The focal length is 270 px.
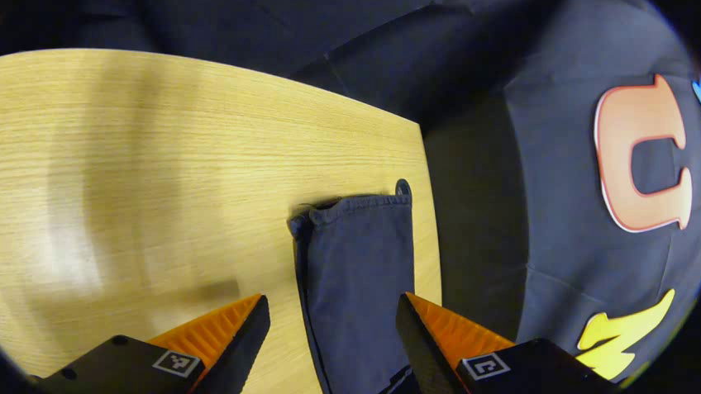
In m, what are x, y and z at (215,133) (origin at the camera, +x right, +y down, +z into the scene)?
(-0.103, -0.055, 0.177)

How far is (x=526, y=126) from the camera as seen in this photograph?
1.116ft

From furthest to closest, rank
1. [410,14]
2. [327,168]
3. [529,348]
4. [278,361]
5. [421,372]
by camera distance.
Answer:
[410,14], [327,168], [278,361], [421,372], [529,348]

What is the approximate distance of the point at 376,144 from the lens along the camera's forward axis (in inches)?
13.92

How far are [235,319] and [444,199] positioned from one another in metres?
0.44

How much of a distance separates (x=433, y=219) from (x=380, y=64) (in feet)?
1.21

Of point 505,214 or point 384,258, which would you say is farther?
point 505,214

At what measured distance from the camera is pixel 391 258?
31.6cm

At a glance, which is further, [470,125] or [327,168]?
[470,125]

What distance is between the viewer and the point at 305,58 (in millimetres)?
483

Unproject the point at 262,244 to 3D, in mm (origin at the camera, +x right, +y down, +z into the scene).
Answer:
(-69, 43, 197)

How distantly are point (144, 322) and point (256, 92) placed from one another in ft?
0.74

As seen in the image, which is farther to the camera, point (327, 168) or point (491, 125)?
point (491, 125)

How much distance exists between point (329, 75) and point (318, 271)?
493 mm

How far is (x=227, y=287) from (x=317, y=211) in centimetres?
9.9

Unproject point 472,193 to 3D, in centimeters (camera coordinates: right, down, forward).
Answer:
(21.4, -0.6, 43.0)

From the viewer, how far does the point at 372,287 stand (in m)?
0.28

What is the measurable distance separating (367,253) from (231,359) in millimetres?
212

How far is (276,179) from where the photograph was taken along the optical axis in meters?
0.22

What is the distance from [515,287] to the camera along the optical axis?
37.8 centimetres

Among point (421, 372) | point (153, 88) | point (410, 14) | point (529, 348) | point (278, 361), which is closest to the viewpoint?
point (529, 348)

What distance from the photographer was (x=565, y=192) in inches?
12.56

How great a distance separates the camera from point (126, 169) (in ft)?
0.40
